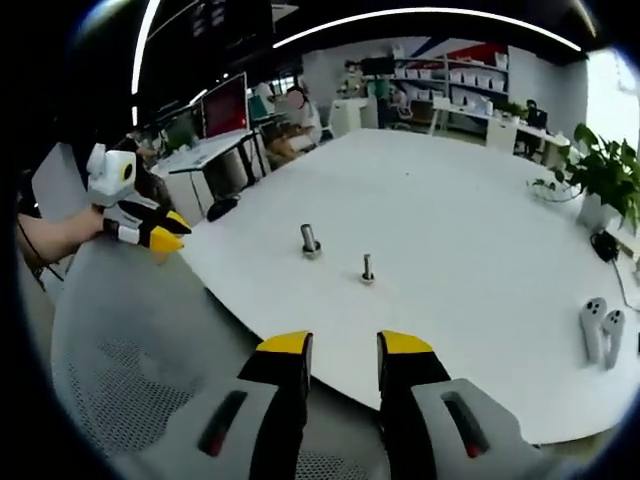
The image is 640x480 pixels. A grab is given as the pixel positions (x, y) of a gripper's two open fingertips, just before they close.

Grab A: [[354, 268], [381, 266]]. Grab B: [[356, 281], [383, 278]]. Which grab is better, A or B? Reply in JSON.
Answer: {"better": "A", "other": "misses"}

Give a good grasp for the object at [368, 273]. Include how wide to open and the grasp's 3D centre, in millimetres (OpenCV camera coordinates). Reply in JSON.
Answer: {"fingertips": [[353, 263], [381, 274]], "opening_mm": 50, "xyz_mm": [51, 43, 324]}

